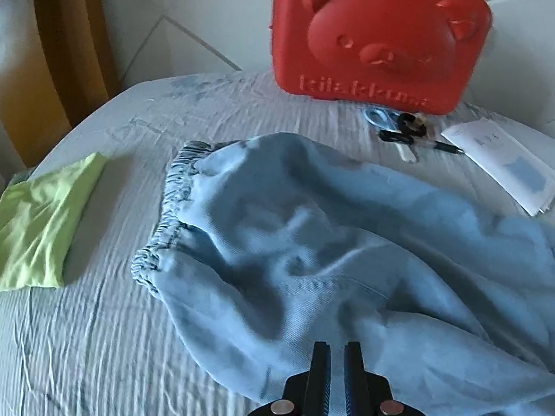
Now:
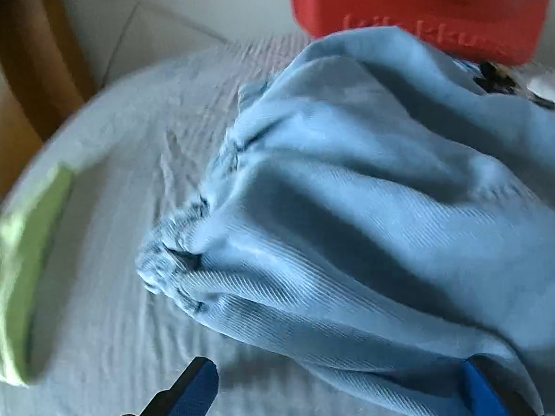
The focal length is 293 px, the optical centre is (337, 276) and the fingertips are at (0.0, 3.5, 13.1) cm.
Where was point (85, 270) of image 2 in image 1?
[112, 226]
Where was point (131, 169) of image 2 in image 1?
[149, 169]
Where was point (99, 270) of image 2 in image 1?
[123, 227]
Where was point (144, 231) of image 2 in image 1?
[153, 210]
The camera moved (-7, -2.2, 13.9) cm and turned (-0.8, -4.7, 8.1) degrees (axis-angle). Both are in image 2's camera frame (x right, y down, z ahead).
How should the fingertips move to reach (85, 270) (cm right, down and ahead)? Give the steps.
In image 1: (112, 226)
Lens distortion: too large to triangulate
Depth by eye ≈ 15.0 cm
Right of the camera ≈ -17.8 cm
Down from the camera ≈ -0.4 cm
Offset = (right, down, depth) − fingertips = (-17.8, -0.4, 15.0) − (0.0, 3.5, 13.1) = (-17.8, -3.9, 1.9) cm
Is that point where the fingertips would close? no
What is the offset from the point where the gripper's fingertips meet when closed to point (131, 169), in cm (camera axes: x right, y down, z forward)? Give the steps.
In image 1: (149, 169)
Lens distortion: too large to triangulate
Depth by eye ≈ 19.3 cm
Right of the camera ≈ -17.7 cm
Down from the camera ≈ -9.1 cm
Offset = (right, down, depth) − fingertips = (-17.7, -9.1, 19.3) − (0.0, 3.5, 13.1) = (-17.7, -12.6, 6.2) cm
Is that point where the fingertips would close? no
